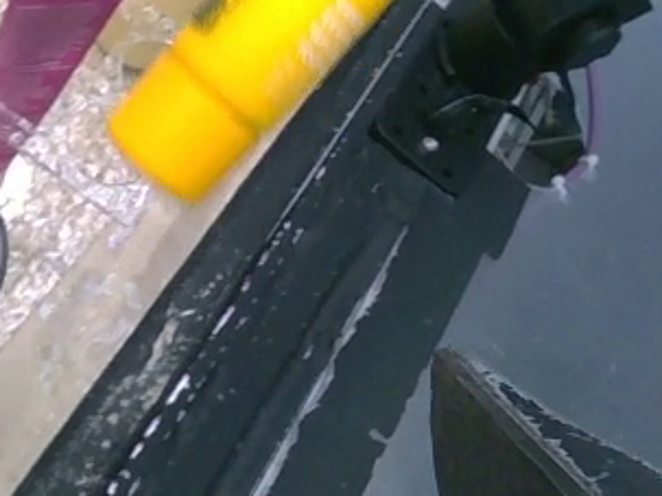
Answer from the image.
Where along the depth axis is the spot at pixel x=387, y=254, counting from the camera? Use millimeters.
551mm
Which of these two is further from the camera: the spot at pixel x=403, y=119, the spot at pixel x=18, y=239?
the spot at pixel x=403, y=119
Looking at this photo, what's the depth of the spot at pixel x=492, y=455? Use millimeters.
111mm
Depth of the spot at pixel x=62, y=418 from the viewer? Use millimeters.
431mm
What's the camera's distance to the spot at pixel x=601, y=462? Use millimeters.
99mm
How far is the spot at pixel x=387, y=254 located from the spot at pixel x=403, y=119? Use millimeters.
93mm
